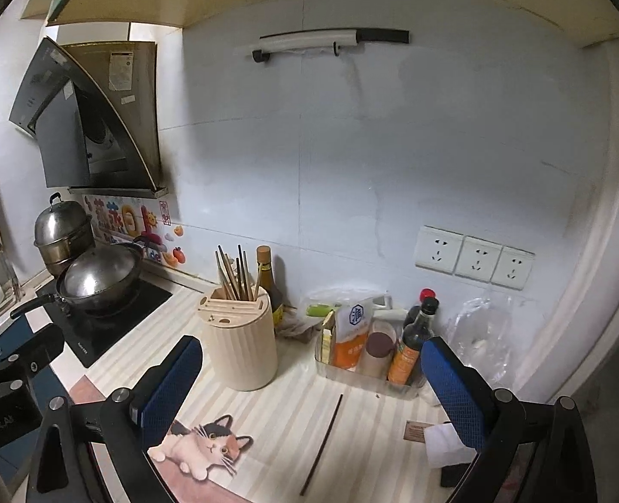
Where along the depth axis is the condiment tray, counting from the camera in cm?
53.5 cm

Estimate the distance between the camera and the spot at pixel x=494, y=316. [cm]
40.2 cm

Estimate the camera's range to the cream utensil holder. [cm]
43.5 cm

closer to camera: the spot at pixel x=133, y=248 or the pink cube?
not in the image

